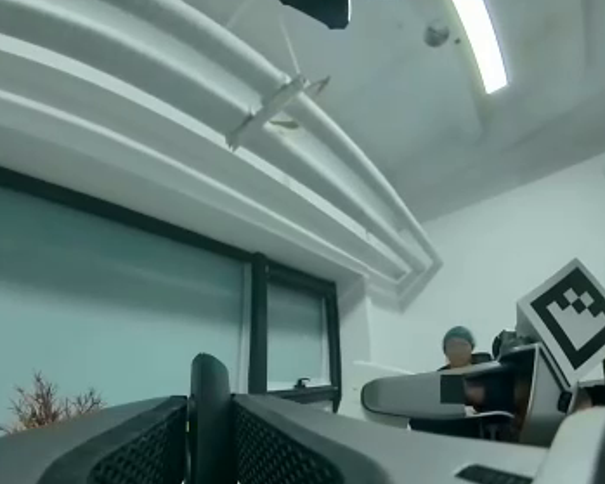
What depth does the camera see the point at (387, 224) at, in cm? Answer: around 201.6 cm
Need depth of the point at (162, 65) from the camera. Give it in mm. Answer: around 704 mm
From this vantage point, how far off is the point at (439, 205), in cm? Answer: around 301.7 cm
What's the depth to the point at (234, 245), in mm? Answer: around 1510 mm
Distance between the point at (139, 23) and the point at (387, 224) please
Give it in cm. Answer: around 187.8 cm
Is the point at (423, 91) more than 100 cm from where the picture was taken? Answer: yes
